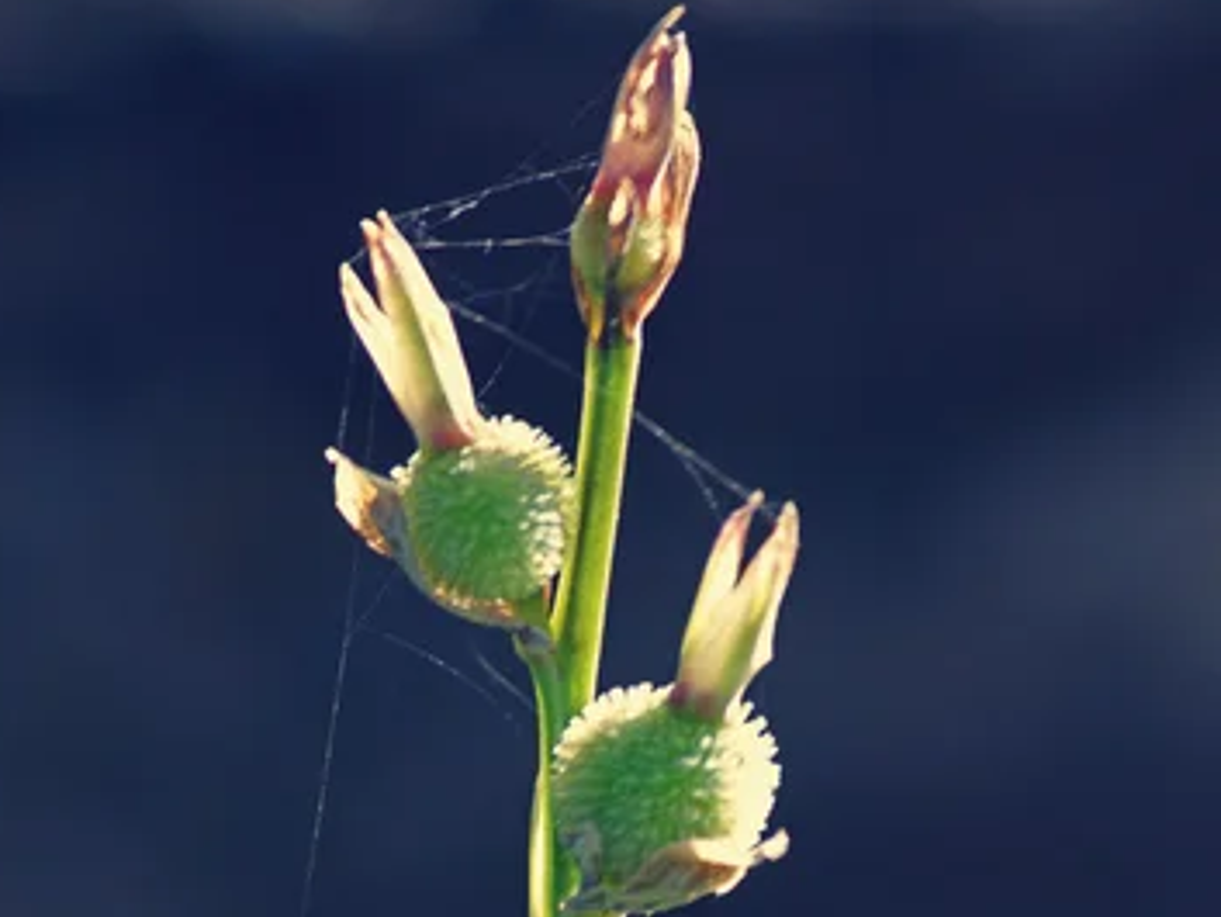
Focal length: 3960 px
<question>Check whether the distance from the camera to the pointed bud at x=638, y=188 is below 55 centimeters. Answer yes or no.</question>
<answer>Yes.</answer>
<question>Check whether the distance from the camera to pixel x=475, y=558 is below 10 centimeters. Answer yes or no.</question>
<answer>No.</answer>
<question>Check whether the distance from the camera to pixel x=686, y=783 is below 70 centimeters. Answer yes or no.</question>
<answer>Yes.</answer>
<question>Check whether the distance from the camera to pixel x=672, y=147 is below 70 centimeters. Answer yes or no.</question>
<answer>Yes.</answer>
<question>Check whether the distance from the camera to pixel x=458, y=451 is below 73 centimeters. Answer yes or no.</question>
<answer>Yes.</answer>
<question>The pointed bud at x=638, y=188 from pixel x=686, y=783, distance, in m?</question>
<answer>~0.044 meters.</answer>
